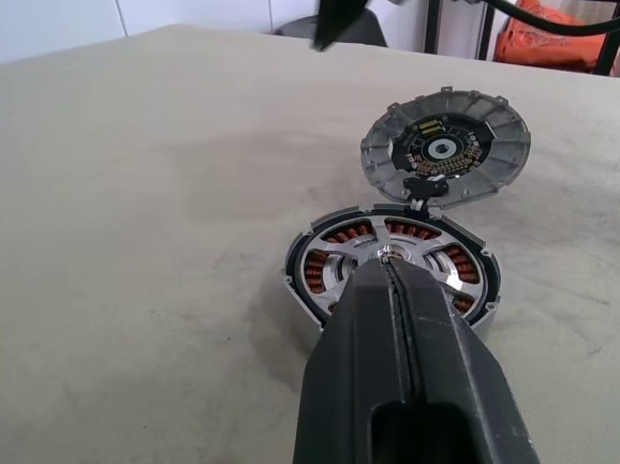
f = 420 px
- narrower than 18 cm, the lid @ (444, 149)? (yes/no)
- yes
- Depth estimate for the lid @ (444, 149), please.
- Roughly 9.4 in from the viewpoint.
